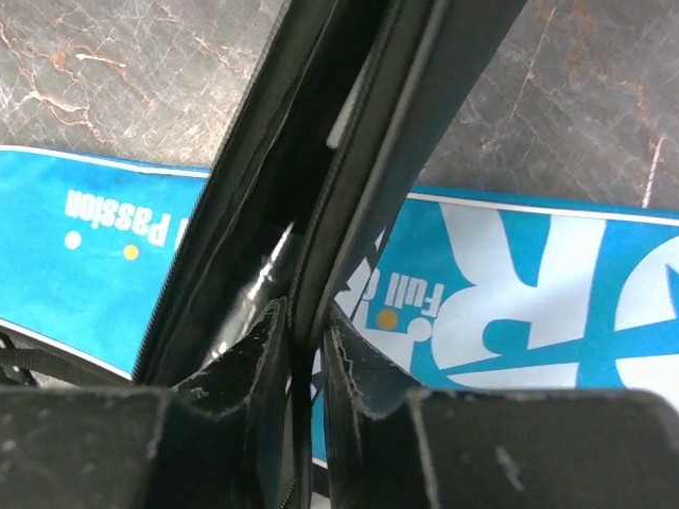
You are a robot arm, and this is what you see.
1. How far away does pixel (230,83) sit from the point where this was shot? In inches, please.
That's 10.6 in.
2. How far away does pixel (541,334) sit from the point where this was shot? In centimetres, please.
It's about 25.5 cm away.
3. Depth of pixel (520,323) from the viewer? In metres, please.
It's 0.256 m away.
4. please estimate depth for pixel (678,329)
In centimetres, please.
It's roughly 24.8 cm from the lens.
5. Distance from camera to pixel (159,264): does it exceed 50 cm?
no
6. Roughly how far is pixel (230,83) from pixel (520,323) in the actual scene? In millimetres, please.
216 mm
